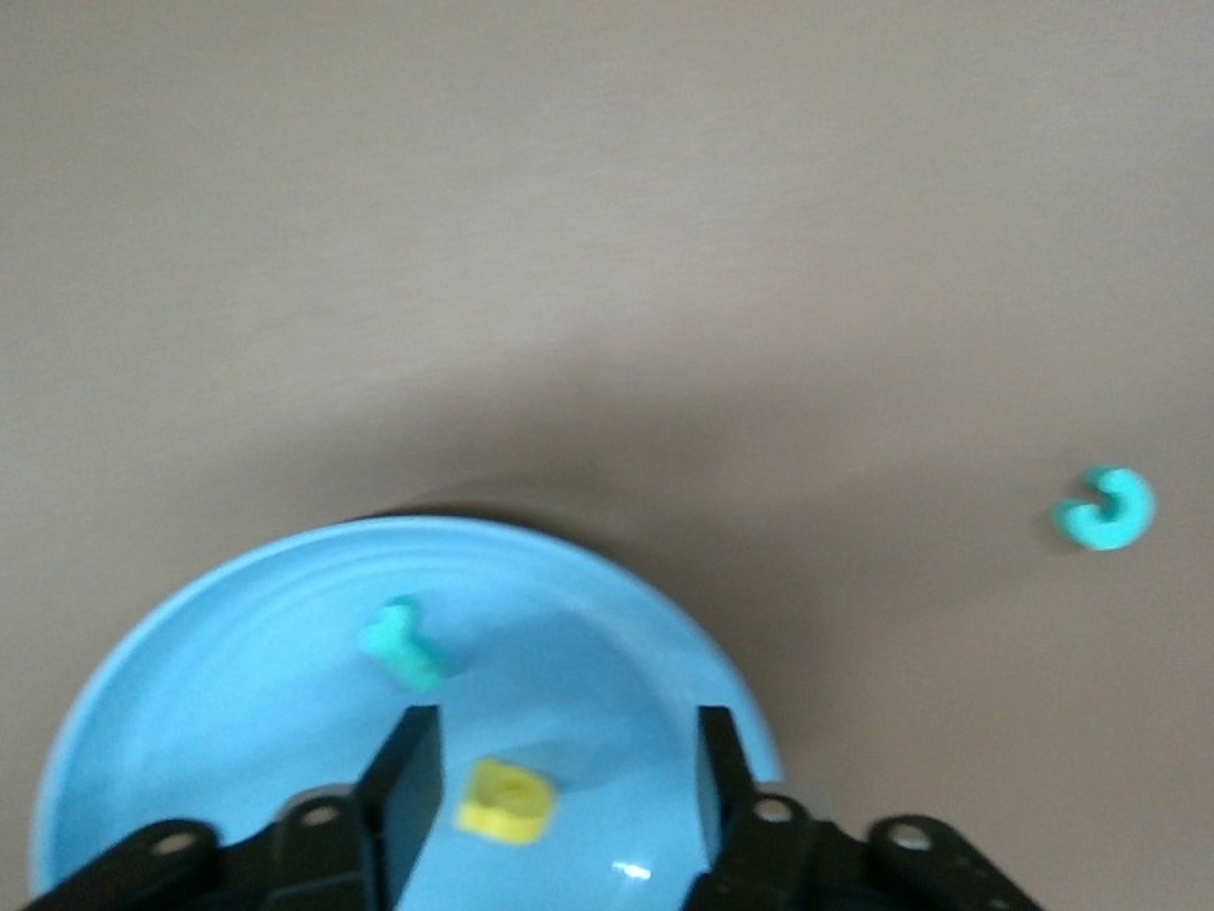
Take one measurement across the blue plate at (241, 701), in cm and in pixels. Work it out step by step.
Actual size ≈ 18.0 cm
Edge pixels: (81, 697), (765, 729)
Size in the image = √((765 − 81)² + (729 − 697)²) = 685 px
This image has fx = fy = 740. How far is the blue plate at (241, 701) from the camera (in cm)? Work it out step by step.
Distance from the camera = focal length × actual size ÷ size in the image = 740 × 18.0 ÷ 685 = 19.4 cm
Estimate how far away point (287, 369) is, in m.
0.199
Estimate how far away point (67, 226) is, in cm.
19.0
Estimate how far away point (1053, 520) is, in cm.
22.5
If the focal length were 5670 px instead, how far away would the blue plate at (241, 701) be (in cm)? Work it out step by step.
Distance from the camera = focal length × actual size ÷ size in the image = 5670 × 18.0 ÷ 685 = 149.0 cm
